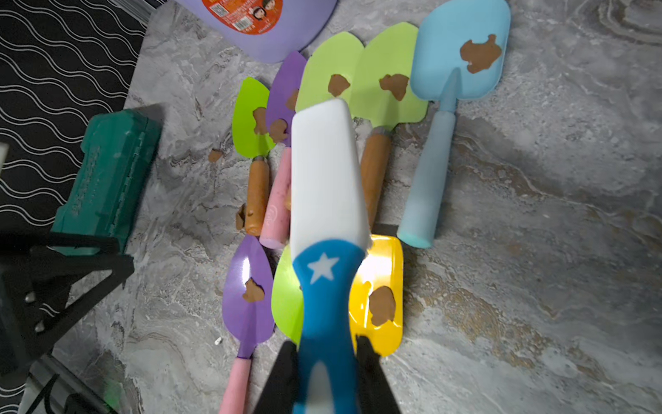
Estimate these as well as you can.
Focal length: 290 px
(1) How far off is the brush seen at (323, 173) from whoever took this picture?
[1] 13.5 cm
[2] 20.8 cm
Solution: 1
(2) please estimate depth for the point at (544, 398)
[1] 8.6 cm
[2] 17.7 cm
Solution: 2
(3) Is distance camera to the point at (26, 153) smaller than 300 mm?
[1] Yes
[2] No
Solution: 2
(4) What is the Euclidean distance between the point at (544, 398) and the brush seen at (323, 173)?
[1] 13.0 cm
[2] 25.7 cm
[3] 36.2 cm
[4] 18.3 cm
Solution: 4
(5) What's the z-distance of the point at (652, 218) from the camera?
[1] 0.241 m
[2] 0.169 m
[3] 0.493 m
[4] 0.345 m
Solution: 2
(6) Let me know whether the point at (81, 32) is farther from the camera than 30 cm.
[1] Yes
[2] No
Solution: 1
